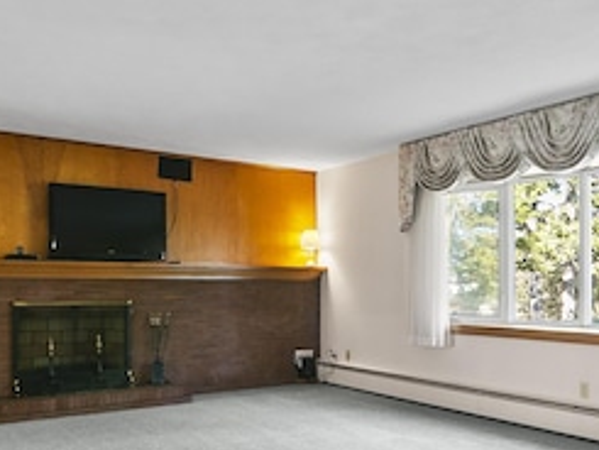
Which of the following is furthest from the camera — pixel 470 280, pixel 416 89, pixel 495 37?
pixel 470 280

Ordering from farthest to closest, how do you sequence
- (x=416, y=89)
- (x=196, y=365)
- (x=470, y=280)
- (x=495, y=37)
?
(x=196, y=365) > (x=470, y=280) > (x=416, y=89) > (x=495, y=37)

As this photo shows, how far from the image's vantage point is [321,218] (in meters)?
7.98

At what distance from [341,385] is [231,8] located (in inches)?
192

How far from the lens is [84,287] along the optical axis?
22.2 feet

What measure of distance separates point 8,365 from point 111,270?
119 cm

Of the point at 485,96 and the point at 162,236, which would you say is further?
the point at 162,236

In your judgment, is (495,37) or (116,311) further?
(116,311)

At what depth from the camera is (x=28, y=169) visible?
6.62m

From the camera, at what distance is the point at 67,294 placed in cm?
668

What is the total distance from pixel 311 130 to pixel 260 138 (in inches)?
23.1

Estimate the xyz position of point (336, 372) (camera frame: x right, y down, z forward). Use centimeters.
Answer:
(44, 168, 754)

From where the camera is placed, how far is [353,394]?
6.86 metres

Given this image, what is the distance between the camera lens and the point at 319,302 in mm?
7995

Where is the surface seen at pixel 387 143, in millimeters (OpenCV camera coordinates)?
(873, -760, 6499)

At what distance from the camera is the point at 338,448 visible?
4560mm

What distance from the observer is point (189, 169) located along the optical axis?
736 cm

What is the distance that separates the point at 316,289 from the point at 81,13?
4.82 meters

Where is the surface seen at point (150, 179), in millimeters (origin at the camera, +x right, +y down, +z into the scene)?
(-1435, -420, 7183)

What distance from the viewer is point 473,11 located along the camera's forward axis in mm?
3404

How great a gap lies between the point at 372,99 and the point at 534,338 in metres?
2.22

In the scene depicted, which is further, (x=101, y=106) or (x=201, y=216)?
(x=201, y=216)

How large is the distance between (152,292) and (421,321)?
275 cm
